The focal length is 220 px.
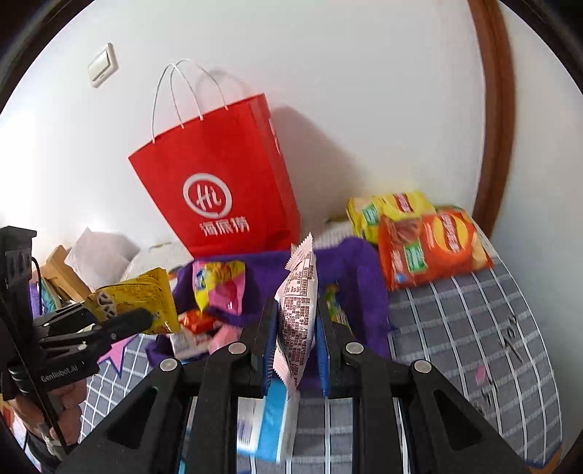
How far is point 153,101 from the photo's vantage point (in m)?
0.304

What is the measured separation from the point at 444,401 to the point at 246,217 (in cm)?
34.9

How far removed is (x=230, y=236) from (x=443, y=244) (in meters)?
0.354

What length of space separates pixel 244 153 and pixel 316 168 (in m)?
0.182

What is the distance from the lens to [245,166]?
0.292m

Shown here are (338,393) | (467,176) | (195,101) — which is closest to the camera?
(338,393)

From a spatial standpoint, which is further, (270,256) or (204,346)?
(270,256)

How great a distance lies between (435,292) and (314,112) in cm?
35.9

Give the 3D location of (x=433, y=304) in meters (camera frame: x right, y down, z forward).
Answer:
(0.196, 0.080, 0.269)

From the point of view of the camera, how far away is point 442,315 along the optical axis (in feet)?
0.826

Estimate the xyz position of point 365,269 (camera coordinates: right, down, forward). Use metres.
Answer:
(0.099, 0.031, 0.309)

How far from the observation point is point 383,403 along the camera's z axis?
0.050 metres

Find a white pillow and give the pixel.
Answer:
(98, 251)

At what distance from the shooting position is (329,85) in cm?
30.8

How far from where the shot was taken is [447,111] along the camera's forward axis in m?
0.309

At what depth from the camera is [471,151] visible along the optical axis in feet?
1.172

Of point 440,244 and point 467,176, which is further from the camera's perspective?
point 467,176

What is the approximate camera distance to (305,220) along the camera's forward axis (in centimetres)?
48.8
